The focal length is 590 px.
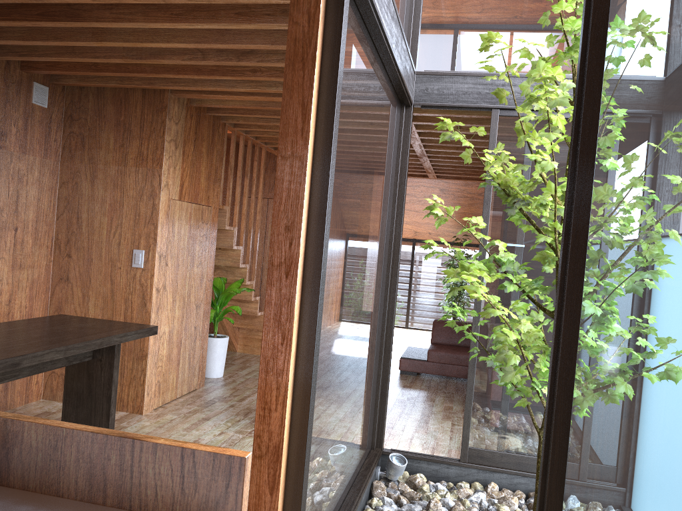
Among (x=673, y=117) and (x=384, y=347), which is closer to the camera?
(x=673, y=117)

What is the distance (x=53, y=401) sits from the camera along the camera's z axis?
4.34 metres

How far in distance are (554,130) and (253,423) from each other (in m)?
2.84

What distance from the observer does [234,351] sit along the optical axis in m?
6.81

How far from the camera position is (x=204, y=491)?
105 centimetres

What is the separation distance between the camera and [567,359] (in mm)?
1680

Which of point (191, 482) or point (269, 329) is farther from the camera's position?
point (269, 329)

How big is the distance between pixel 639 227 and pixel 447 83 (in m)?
2.38

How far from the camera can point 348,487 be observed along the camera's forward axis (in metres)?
3.14

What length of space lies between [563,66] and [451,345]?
3.68 metres

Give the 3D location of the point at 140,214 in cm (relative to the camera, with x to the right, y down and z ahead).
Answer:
(-150, -32, 421)

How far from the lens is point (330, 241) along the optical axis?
2250 millimetres

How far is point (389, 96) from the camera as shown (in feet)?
10.9

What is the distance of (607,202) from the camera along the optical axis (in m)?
1.67

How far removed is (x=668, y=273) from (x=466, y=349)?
16.0ft

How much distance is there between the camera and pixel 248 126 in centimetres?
527

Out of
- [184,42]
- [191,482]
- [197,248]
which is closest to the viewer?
[191,482]

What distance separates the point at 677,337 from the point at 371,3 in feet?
5.29

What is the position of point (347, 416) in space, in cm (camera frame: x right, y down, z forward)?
(-2, 78, 292)

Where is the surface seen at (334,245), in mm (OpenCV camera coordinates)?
(-65, -51, 2311)

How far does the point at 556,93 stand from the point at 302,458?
230 centimetres

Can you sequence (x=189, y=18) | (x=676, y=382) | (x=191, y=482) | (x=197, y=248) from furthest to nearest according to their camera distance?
(x=197, y=248) → (x=189, y=18) → (x=676, y=382) → (x=191, y=482)

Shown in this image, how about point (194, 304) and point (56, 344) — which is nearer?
point (56, 344)
